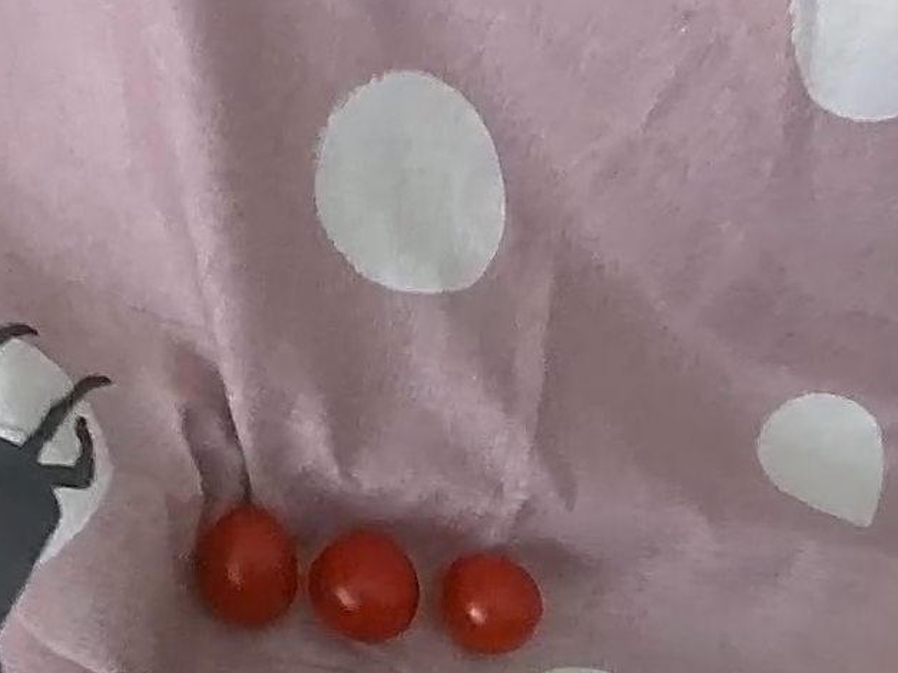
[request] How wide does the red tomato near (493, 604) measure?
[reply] 2.8 cm
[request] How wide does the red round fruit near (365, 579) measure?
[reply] 3.0 cm
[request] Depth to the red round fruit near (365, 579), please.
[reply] 22.6 cm
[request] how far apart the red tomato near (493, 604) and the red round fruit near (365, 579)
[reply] 3.6 cm
